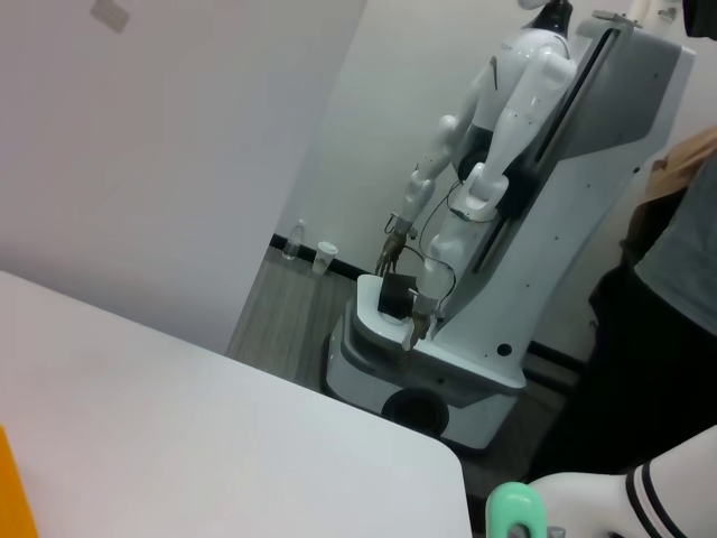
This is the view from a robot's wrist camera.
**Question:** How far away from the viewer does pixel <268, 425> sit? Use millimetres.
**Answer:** 622 mm.

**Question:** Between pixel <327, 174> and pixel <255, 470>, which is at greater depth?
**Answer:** Pixel <327, 174>.

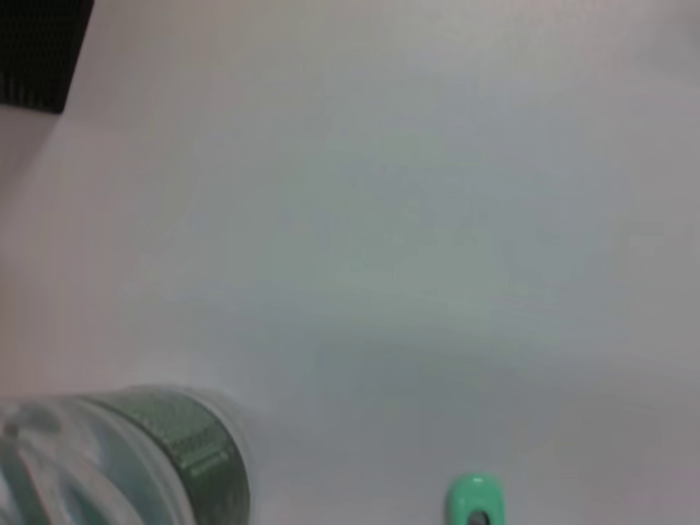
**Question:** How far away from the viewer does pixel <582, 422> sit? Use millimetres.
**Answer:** 203 mm.

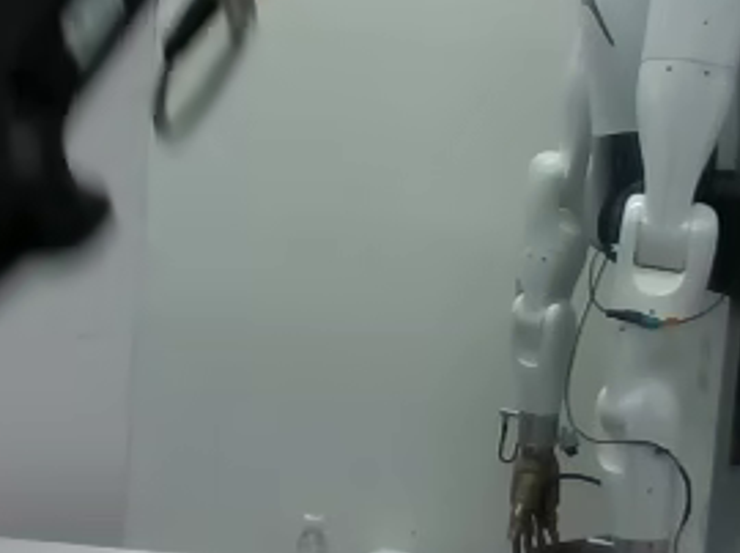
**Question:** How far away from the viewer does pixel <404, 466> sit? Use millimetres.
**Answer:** 2926 mm.

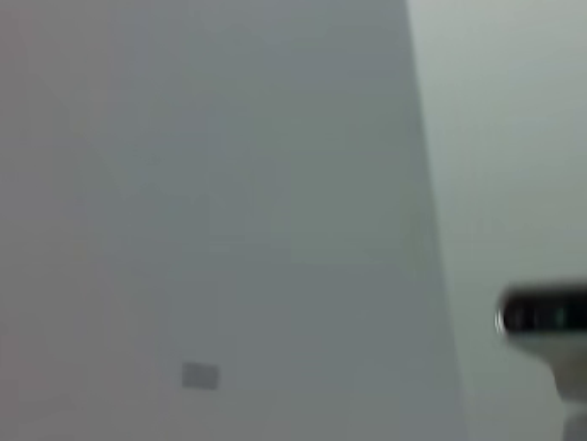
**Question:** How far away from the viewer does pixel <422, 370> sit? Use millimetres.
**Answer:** 811 mm.

